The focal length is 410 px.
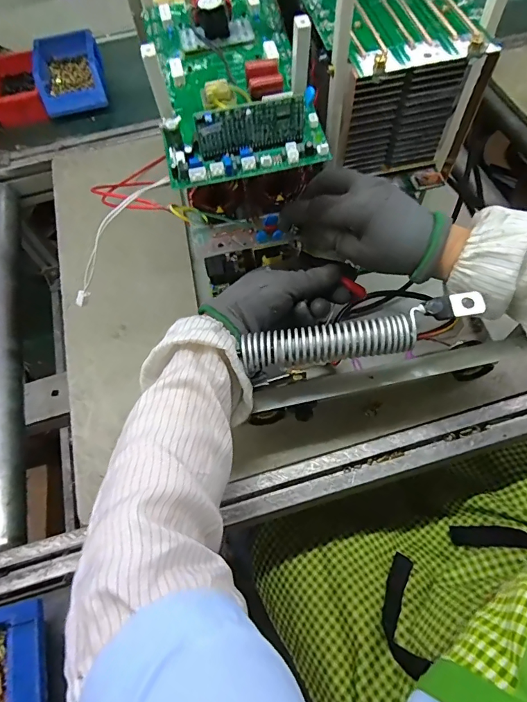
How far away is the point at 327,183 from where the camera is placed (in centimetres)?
36.2

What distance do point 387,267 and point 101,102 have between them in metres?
0.634

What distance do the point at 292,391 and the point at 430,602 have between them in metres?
0.293

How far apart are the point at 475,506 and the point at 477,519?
0.019m

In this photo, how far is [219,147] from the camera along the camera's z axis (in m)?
0.309

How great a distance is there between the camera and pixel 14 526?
44.7cm

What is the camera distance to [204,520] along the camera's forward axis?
27.1cm

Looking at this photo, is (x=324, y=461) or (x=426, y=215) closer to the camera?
(x=426, y=215)

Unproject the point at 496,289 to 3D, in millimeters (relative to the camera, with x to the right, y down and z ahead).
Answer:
(187, -49, 328)

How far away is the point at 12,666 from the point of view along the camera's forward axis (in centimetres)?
33.1

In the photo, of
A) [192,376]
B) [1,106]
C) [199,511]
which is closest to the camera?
[199,511]

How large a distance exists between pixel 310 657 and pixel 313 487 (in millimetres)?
216

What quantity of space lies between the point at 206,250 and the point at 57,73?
2.025 ft

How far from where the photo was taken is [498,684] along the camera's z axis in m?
0.204

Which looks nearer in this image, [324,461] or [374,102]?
[374,102]

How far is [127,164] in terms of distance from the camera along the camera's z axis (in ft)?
2.193

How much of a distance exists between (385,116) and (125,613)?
439 mm

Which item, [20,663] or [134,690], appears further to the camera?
[20,663]

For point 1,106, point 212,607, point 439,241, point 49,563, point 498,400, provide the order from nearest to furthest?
point 212,607 → point 439,241 → point 49,563 → point 498,400 → point 1,106

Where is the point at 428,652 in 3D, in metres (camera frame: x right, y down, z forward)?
(0.160, 0.292, 0.395)

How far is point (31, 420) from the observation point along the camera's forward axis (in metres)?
0.697

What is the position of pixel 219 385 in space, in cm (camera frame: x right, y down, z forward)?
(-3.5, 2.7, 32.5)

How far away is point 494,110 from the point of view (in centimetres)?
73.7
